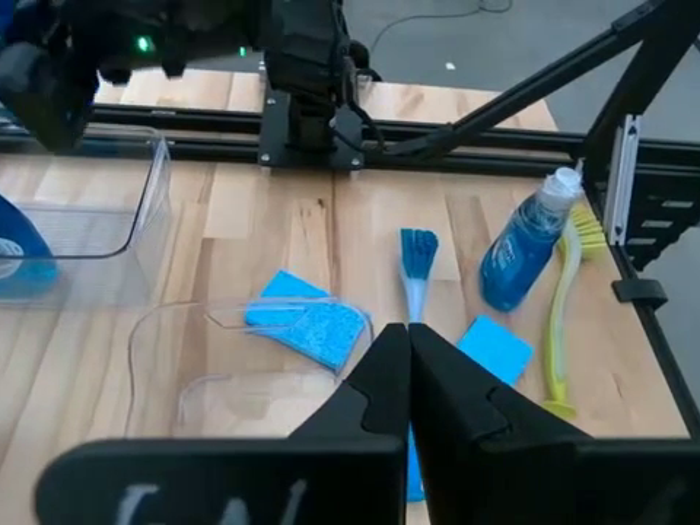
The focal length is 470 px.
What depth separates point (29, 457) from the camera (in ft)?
1.216

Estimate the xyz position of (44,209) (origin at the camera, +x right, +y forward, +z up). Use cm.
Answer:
(-32.6, 51.2, 5.7)

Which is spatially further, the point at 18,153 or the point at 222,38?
the point at 18,153

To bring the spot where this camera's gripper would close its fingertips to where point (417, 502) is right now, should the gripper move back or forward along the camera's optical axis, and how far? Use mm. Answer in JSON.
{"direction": "forward", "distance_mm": 266}

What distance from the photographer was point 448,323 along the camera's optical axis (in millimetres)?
476

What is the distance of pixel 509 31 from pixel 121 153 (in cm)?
260.4

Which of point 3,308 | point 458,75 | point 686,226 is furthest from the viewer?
point 458,75

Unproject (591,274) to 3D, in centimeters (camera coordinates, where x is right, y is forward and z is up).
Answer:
(27.7, 52.9, -1.4)

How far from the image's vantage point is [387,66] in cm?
225.9

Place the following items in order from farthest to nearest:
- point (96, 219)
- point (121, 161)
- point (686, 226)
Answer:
point (686, 226) > point (121, 161) > point (96, 219)

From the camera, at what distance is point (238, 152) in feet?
1.881

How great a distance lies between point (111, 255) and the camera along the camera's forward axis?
14.97 inches

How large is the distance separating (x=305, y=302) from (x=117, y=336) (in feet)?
0.568

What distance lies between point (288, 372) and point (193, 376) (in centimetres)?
8.3

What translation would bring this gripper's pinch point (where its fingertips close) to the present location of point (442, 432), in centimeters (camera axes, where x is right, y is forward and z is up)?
(0.0, -3.6, -0.6)

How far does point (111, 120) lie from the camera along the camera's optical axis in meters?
0.590

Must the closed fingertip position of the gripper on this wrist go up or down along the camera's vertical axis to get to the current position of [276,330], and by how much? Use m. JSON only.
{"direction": "down", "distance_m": 0.043}

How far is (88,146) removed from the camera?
553 millimetres

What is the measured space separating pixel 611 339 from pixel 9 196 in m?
0.660

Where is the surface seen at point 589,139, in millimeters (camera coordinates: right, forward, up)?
(302, 581, 155)

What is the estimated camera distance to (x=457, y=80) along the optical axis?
7.389ft

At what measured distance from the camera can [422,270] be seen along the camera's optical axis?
1.529 ft

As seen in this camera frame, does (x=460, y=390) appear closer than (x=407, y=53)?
Yes

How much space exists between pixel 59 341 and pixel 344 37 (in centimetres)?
38.8

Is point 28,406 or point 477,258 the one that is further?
point 477,258

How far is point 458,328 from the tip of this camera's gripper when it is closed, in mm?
379

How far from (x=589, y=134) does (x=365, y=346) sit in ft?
1.299
